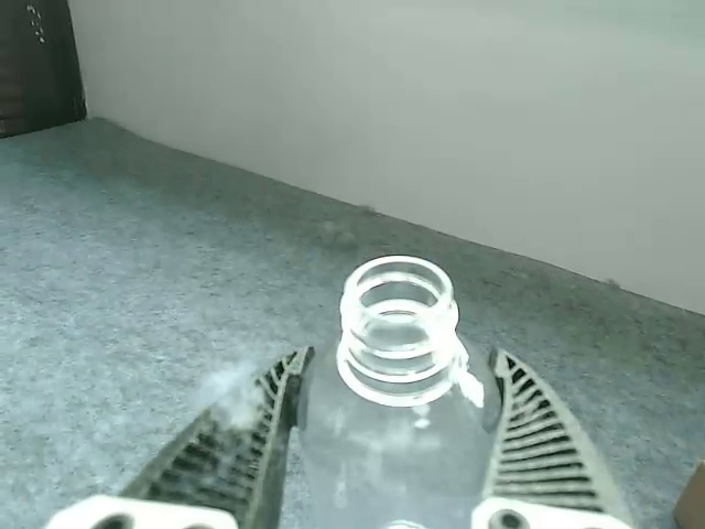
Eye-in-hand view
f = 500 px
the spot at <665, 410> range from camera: 12.3 in.
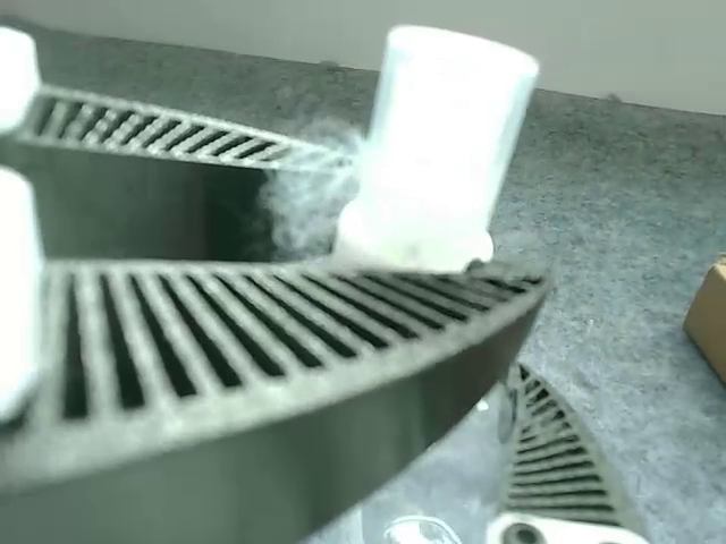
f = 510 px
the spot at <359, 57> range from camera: 18.2 in.
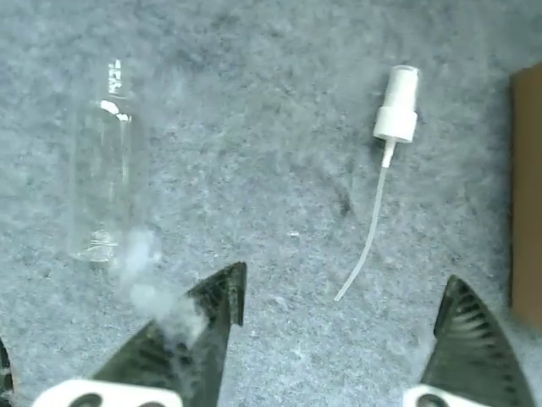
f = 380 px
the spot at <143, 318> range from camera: 9.7 in.
